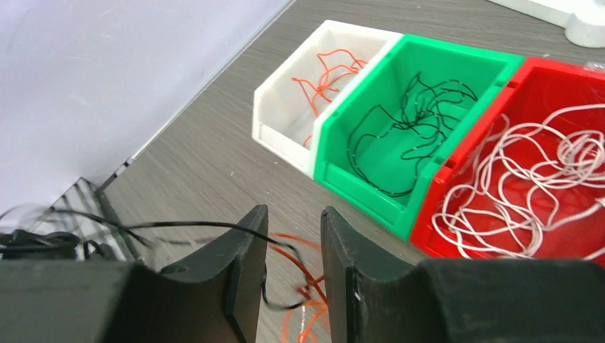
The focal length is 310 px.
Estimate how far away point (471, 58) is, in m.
0.284
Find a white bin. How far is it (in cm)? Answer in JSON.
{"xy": [284, 121], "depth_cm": 42.5}
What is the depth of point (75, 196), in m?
0.569
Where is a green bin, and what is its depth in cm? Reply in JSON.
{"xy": [397, 125], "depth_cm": 36.7}
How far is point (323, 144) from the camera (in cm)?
31.4
